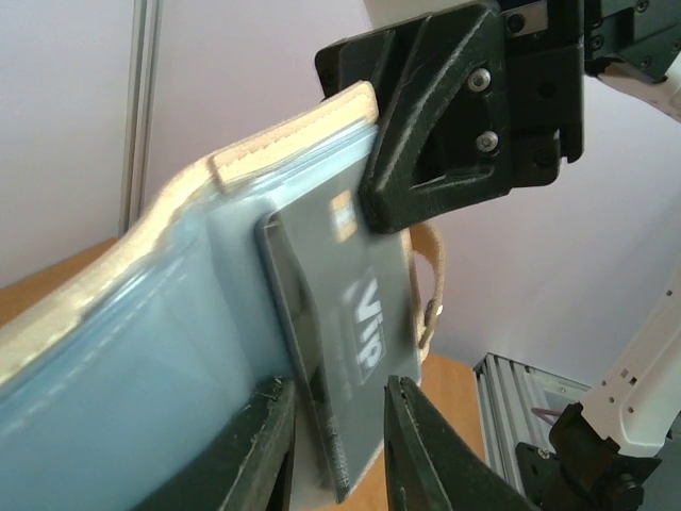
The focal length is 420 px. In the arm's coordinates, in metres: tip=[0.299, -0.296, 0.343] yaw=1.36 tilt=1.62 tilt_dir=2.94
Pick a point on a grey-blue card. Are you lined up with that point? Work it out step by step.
Grey-blue card: at (356, 320)
Spot straight below the gripper: (331, 426)
Offset right in the picture ≈ 0.002 m
Offset up in the picture ≈ 0.017 m
Picture right, in the arm's axes = (cos(yaw), sin(yaw)) = (cos(1.36), sin(1.36)) = (0.209, 0.978)
Picture up, in the arm's axes = (-sin(yaw), cos(yaw)) = (-0.978, 0.209)
Move = offset right × picture right + offset up × picture up = 0.002 × (0.209, 0.978) + 0.017 × (-0.978, 0.209) = (-0.016, 0.006) m
Target = tip + move = (0.299, -0.296) + (-0.016, 0.006) = (0.283, -0.290) m
Distance to move = √((-0.016)² + 0.006²) = 0.017 m
Lined up (within 0.02 m)? 0.017 < 0.02, so yes
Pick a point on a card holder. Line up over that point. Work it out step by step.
Card holder: at (150, 362)
Spot straight below the gripper: (331, 426)
Offset right in the picture ≈ -0.035 m
Offset up in the picture ≈ -0.022 m, ignoring height (the point only appears above the landing spot because of the viewpoint)
Picture right, in the arm's axes = (cos(yaw), sin(yaw)) = (cos(1.36), sin(1.36)) = (0.209, 0.978)
Picture up, in the arm's axes = (-sin(yaw), cos(yaw)) = (-0.978, 0.209)
Move = offset right × picture right + offset up × picture up = -0.035 × (0.209, 0.978) + (-0.022) × (-0.978, 0.209) = (0.014, -0.039) m
Target = tip + move = (0.299, -0.296) + (0.014, -0.039) = (0.313, -0.335) m
Distance to move = √(0.014² + (-0.039)²) = 0.041 m
Lined up to begin with (within 0.02 m)? 0.041 ≥ 0.02, so no
